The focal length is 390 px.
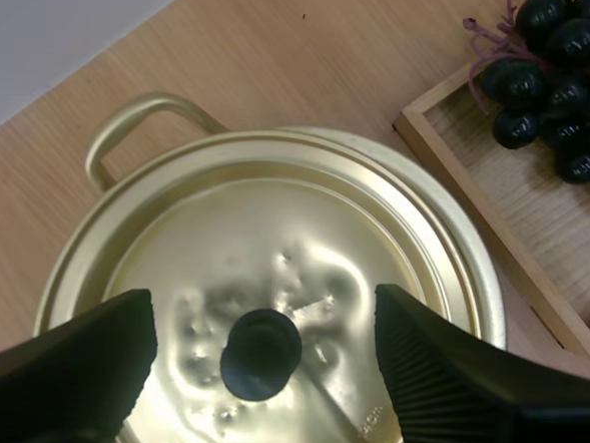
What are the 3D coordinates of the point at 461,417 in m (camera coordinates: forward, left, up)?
(0.063, -0.027, -0.032)

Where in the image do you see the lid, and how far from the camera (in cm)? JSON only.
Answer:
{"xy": [313, 245], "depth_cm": 15.8}

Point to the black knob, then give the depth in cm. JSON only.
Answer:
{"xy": [260, 352], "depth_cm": 12.6}

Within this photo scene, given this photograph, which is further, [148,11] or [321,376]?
[148,11]

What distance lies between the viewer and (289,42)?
23.7 cm

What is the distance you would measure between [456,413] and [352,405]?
0.309ft

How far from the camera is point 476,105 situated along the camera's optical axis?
216mm

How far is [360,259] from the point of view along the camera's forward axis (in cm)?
15.7

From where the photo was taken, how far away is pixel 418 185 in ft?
0.513

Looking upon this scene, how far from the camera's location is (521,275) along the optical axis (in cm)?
19.9

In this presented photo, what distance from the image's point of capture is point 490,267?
0.501 ft

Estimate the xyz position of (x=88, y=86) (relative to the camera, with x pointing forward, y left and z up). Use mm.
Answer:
(246, 129, 85)

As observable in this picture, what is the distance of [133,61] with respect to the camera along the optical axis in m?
0.245

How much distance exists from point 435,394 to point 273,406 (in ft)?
0.304

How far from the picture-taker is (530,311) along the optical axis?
21.5cm

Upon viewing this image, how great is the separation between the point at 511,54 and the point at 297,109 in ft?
0.384

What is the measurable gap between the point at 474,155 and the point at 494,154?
0.037 feet

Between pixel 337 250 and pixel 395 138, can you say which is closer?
pixel 337 250

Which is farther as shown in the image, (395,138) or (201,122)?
(395,138)
